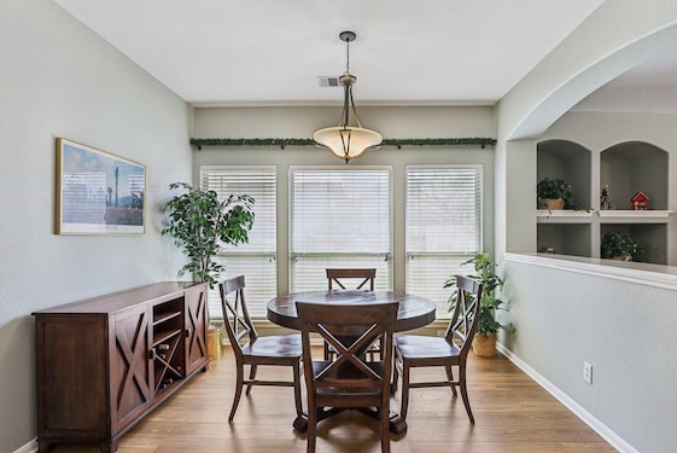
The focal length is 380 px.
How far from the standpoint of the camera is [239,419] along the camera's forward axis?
2.64 meters

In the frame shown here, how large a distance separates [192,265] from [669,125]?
5334 millimetres

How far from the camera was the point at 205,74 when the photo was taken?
3571mm

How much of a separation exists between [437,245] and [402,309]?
1.99 metres

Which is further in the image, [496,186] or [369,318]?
[496,186]

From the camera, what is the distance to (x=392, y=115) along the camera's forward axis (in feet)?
14.3

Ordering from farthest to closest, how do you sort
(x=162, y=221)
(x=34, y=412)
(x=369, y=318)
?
(x=162, y=221) → (x=34, y=412) → (x=369, y=318)

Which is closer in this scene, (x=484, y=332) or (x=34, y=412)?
(x=34, y=412)

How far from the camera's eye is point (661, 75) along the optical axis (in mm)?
3270

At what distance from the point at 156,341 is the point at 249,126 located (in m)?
2.61

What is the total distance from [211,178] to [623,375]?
4.17 m

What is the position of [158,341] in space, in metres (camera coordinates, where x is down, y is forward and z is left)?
(0.82, 2.78, 1.28)

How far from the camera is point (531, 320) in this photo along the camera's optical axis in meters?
3.36

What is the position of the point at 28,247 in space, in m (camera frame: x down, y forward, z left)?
(0.12, 2.28, 1.78)

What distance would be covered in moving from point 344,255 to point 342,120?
150cm

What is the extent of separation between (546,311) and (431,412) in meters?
1.30

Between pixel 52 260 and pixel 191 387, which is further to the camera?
pixel 191 387

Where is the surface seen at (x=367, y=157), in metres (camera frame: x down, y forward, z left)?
(-0.79, 4.41, -0.34)

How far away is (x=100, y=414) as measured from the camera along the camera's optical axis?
7.33ft

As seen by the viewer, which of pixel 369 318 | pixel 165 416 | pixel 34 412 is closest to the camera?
pixel 369 318

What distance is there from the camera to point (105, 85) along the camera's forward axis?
2975 millimetres

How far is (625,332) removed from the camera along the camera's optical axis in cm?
214

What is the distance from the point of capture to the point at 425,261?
4.38 metres
